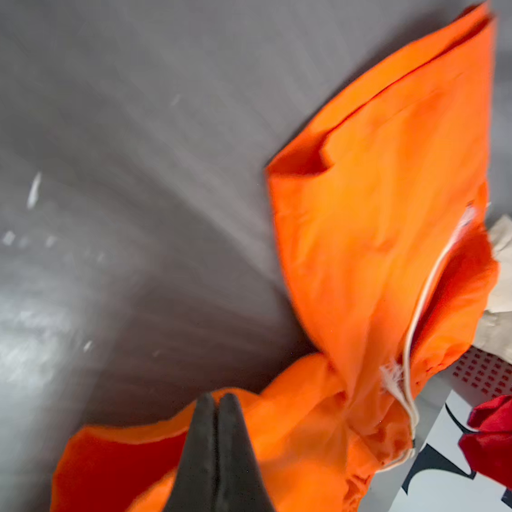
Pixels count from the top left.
Distance of the orange cloth @ <377, 179> from the lens?
(a) 119 mm
(b) 207 mm
=> (b) 207 mm
Relative to my fingertips, how far to the side is the white drawstring @ <396, 373>?
(a) 197 mm left
(b) 197 mm right
=> (b) 197 mm right
Would the gripper still be short of the white drawstring @ <396, 373> after advancing 400 mm in the direction it points?
(a) Yes
(b) No
=> (b) No
Test item: indicate whether the orange cloth @ <377, 179> is located left or right of the gripper.
(a) right
(b) left
=> (a) right
Determine the vertical component, in the gripper camera image, of the orange cloth @ <377, 179>'s offset from the gripper's pointing line.
(a) 29 mm down
(b) 29 mm up
=> (b) 29 mm up
